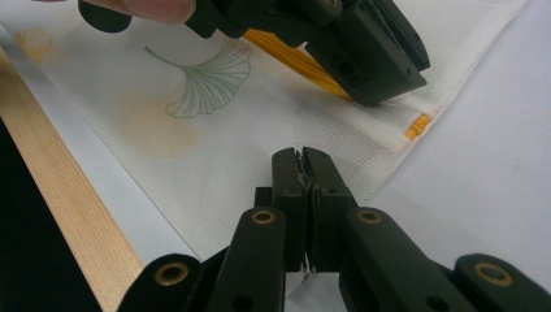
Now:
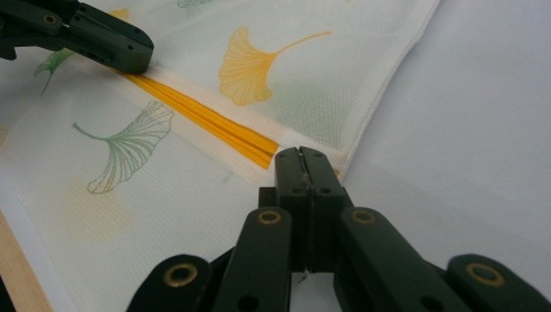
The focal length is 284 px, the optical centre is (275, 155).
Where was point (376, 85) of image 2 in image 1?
[469, 44]
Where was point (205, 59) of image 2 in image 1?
hidden
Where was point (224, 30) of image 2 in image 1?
out of view
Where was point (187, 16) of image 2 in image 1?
out of view
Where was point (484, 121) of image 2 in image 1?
out of view
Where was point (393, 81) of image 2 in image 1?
[486, 42]
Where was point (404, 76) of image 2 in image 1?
[499, 39]
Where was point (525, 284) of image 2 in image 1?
on the gripper
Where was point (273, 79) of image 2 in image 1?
hidden
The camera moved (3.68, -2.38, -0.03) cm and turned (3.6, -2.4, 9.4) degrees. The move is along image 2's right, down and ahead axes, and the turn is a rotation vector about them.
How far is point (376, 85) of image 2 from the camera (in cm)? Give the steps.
Same point in image 1: (469, 44)
Lens distortion: small
With the camera's turn undone = (469, 44) rotated by (-3.6, 2.4, -9.4) degrees = (462, 30)
Disparity in x = 462 - 376 = 86 px
Pixels from centre = 462 - 275 = 187 px
Depth = (focal length * move right - pixels from centre * move ahead) / disparity = (284 * 3.68 - 187 * (-0.03)) / 86 = (1045.12 - (-5.61)) / 86 = 1050.73 / 86 = 12.2 cm
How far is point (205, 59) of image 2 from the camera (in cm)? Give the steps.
Same point in image 1: hidden, so can't triangulate
Depth ≈ 15.8 cm
